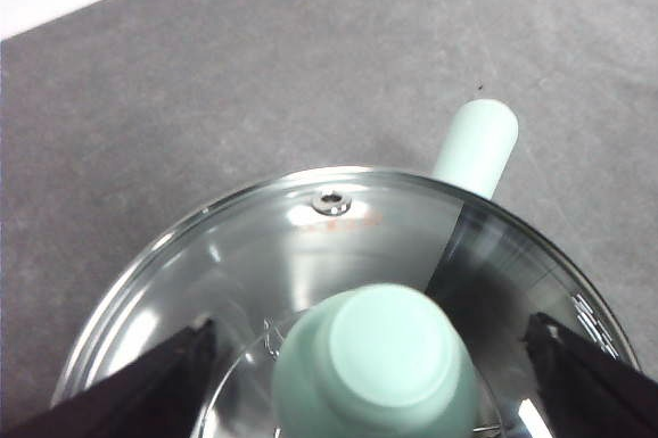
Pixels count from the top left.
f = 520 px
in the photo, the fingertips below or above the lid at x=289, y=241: Below.
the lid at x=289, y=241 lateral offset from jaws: 29 mm to the left.
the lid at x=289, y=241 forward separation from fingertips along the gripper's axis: 55 mm.
